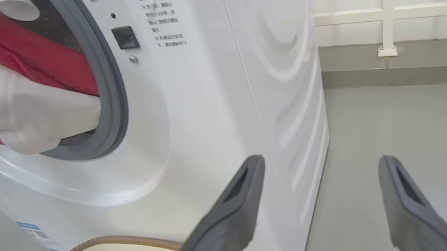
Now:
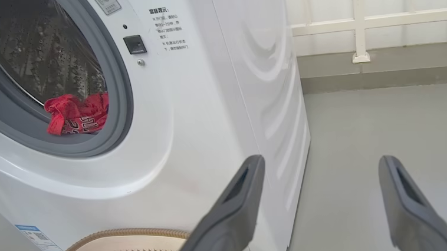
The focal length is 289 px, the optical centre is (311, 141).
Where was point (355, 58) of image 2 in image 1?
[381, 51]
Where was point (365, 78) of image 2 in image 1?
[391, 74]
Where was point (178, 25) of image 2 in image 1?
[173, 16]
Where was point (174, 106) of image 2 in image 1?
[173, 112]
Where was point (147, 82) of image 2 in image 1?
[141, 82]
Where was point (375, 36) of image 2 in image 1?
[404, 28]
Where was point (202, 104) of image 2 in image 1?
[205, 112]
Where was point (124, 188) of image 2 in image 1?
[122, 196]
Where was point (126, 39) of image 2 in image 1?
[115, 31]
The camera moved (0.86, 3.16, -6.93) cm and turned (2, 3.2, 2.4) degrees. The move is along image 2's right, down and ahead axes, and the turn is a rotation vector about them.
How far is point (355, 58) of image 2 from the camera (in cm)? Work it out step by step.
Same point in image 1: (381, 51)
Lens distortion: small
With the camera's turn undone = (381, 51) rotated by (-2, -3.2, -2.4) degrees = (360, 60)
Shift in x = 360 - 355 = 5 px, too small to triangulate
Depth by eye ~ 126.5 cm
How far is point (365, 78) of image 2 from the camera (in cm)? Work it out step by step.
Same point in image 1: (391, 74)
Lens distortion: small
With the camera's turn undone = (391, 74) rotated by (-2, -3.2, -2.4) degrees = (371, 82)
Shift in x = 371 - 365 = 6 px, too small to triangulate
Depth by eye ~ 118.5 cm
